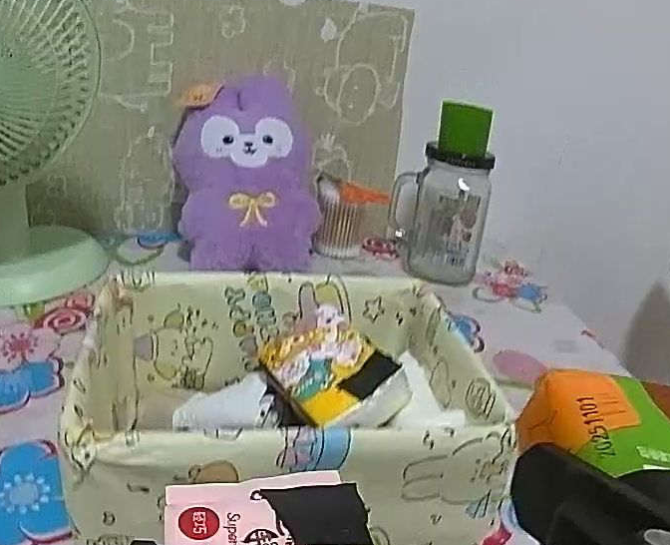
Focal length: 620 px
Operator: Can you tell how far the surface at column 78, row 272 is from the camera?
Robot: That's 550 mm.
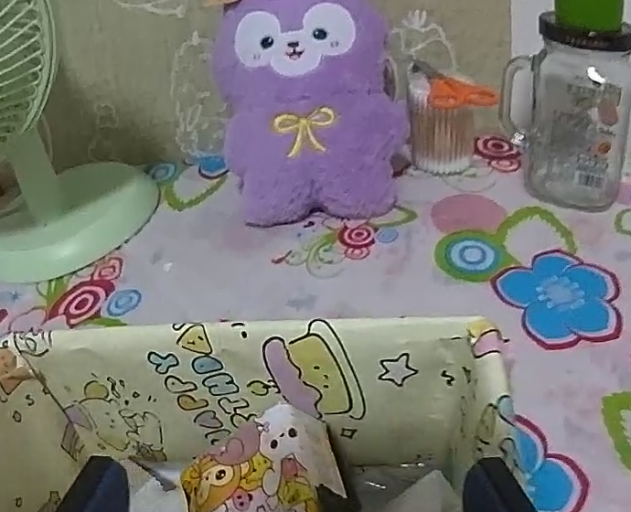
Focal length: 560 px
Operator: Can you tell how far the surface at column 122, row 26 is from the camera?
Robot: That's 480 mm.
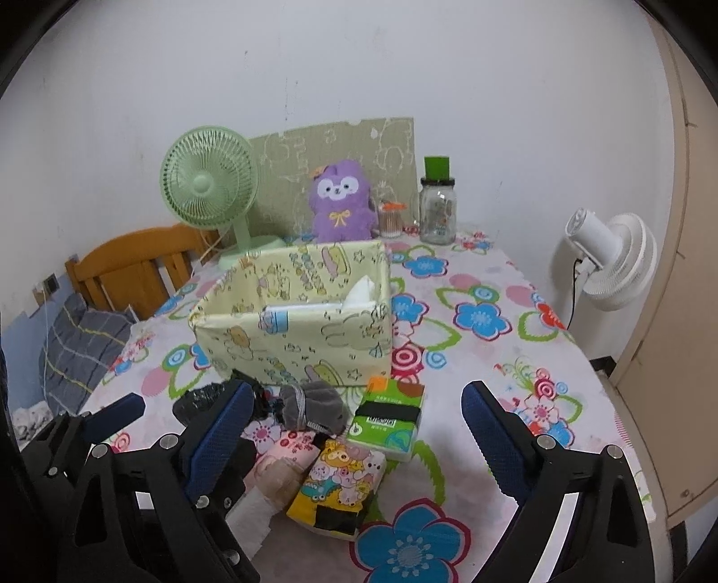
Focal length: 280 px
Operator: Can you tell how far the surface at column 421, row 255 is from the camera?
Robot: That's 524 mm.
